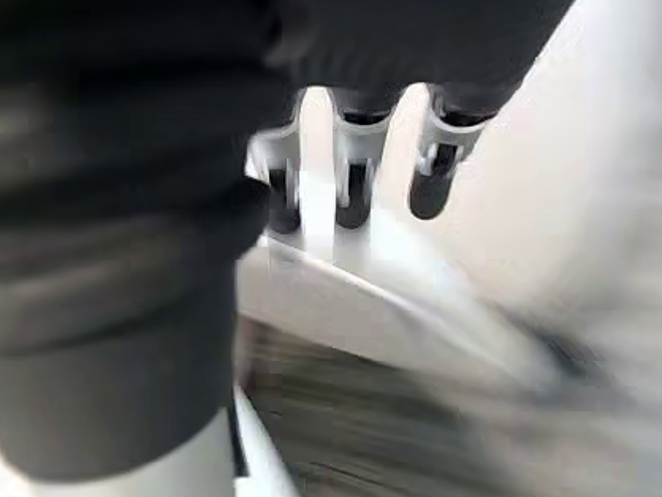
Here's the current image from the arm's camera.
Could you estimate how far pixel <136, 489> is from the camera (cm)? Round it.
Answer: Approximately 6 cm.
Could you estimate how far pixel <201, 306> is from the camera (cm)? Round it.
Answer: Approximately 6 cm.
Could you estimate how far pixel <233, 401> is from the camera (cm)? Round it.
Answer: Approximately 8 cm.
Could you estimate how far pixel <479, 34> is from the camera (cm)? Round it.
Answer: Approximately 7 cm.
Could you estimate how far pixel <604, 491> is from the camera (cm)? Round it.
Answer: Approximately 52 cm.
